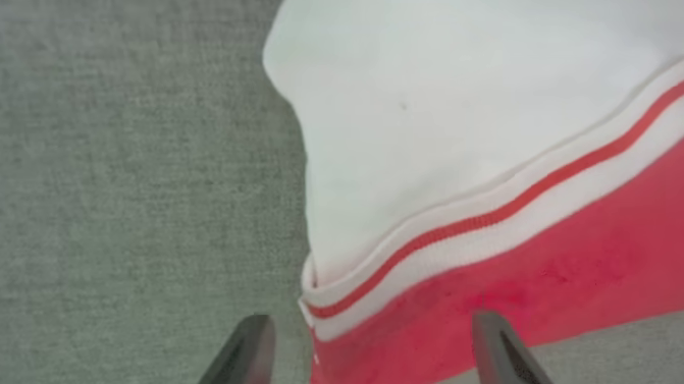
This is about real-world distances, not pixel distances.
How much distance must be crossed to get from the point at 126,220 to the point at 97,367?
0.043 m

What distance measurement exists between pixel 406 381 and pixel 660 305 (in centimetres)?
9.5

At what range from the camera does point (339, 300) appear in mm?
127

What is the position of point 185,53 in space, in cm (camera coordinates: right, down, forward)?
(-3.5, -3.1, 11.9)

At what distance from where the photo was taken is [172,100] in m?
0.120

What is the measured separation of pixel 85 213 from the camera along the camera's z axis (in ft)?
0.399

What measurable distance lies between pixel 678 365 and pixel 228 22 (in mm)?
205

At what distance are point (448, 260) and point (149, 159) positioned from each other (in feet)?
0.252

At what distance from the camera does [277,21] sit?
0.117m

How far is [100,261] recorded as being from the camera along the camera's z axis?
0.124 metres

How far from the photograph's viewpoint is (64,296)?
0.412 feet

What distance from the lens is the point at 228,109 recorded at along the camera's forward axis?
0.122m

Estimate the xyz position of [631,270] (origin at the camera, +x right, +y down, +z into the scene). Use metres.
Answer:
(0.092, 0.025, 0.151)

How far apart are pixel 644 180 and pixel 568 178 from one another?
0.025 metres

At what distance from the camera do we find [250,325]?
0.102 metres

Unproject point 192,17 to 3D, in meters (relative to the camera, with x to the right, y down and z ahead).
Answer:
(-0.033, -0.038, 0.118)

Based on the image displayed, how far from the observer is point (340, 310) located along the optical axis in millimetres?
127
